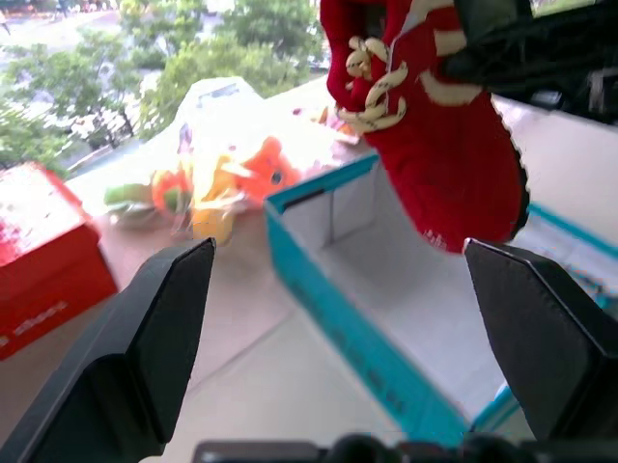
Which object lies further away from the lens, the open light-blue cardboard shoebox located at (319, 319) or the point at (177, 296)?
The open light-blue cardboard shoebox located at (319, 319).
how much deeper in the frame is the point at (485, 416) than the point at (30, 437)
14.7 centimeters.
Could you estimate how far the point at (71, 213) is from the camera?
30.4 centimeters.
